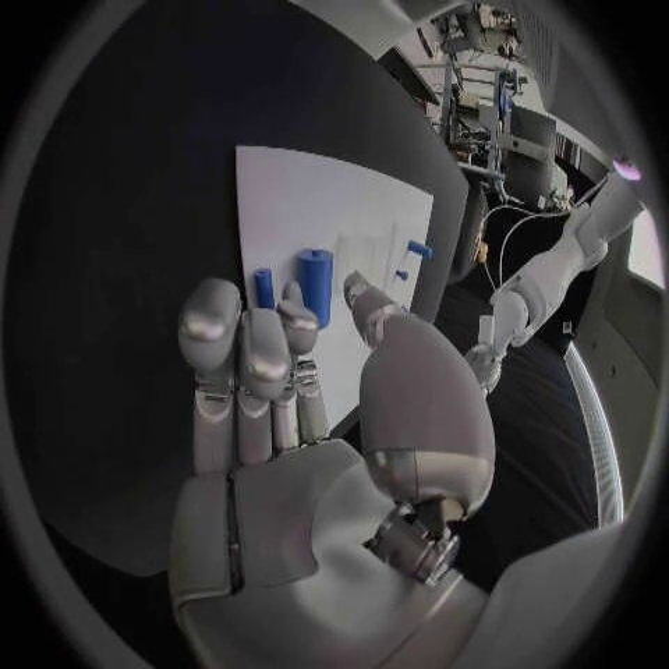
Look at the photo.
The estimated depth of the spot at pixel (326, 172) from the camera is 15.2 cm.
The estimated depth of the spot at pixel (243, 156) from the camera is 10.2 cm.
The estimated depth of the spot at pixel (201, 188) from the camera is 9.5 cm.
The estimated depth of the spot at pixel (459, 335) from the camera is 147.9 cm.
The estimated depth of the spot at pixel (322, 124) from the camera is 13.0 cm.
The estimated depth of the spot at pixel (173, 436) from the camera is 14.1 cm.
